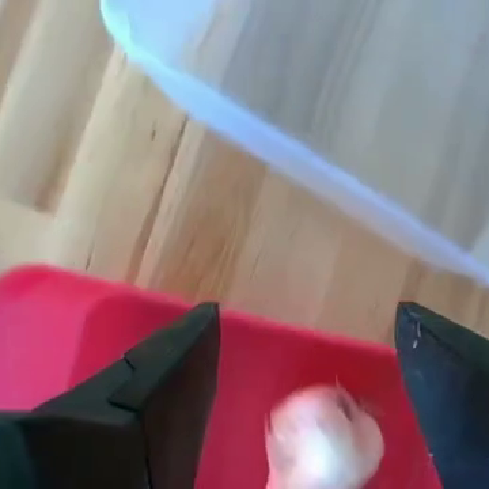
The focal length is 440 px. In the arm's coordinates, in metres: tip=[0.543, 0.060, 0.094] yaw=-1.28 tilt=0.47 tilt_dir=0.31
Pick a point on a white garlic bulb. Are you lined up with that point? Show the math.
White garlic bulb: pixel (325, 438)
Where the gripper would land: (298, 314)
Gap right in the picture ~ 0.008 m
Gap up in the picture ~ -0.045 m
Picture right, in the arm's axes = (cos(yaw), sin(yaw)) = (cos(-1.28), sin(-1.28)) = (0.287, -0.958)
Picture up, in the arm's axes = (-sin(yaw), cos(yaw)) = (0.958, 0.287)
Move = gap right * picture right + gap up * picture up = 0.008 * (0.287, -0.958) + (-0.045) * (0.958, 0.287) = (-0.041, -0.021) m
Target = tip + move = (0.543, 0.060) + (-0.041, -0.021) = (0.502, 0.039) m
Distance to move = sqrt((-0.041)**2 + (-0.021)**2) = 0.046 m
Lined up (within 0.02 m)? 0.046 >= 0.02, so no
